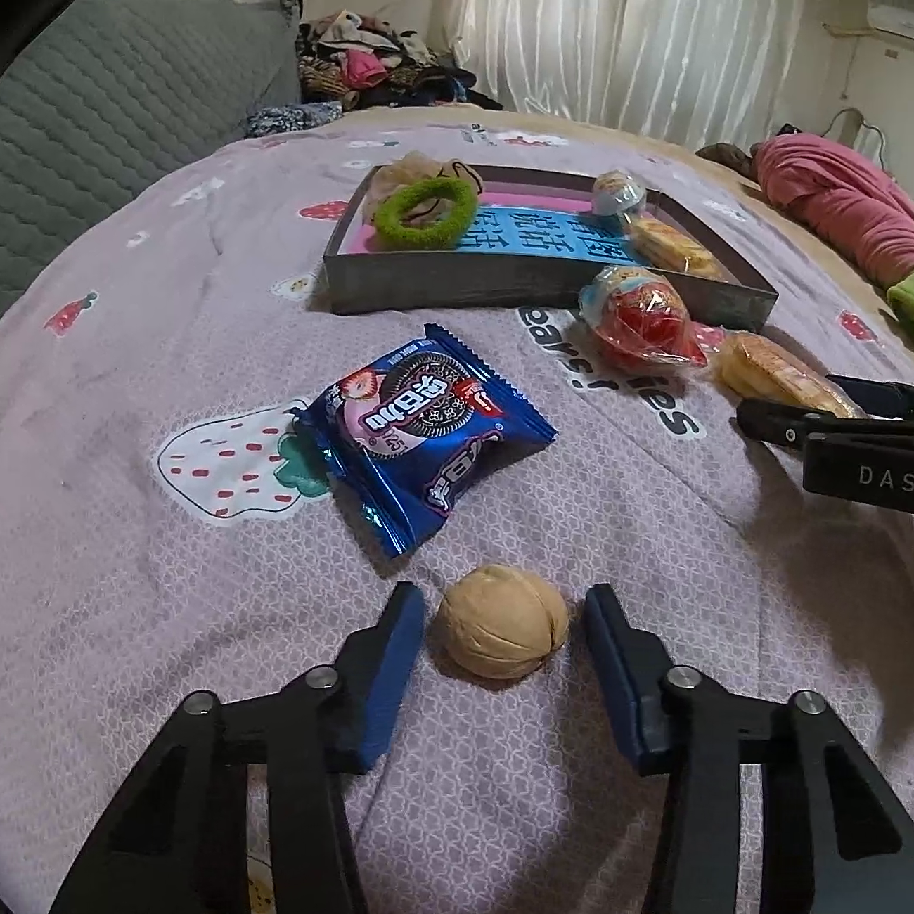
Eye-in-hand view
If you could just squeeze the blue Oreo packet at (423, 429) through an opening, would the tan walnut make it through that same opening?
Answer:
yes
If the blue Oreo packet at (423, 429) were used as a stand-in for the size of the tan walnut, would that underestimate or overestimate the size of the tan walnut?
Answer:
overestimate
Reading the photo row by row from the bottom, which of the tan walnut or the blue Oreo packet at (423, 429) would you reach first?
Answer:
the tan walnut
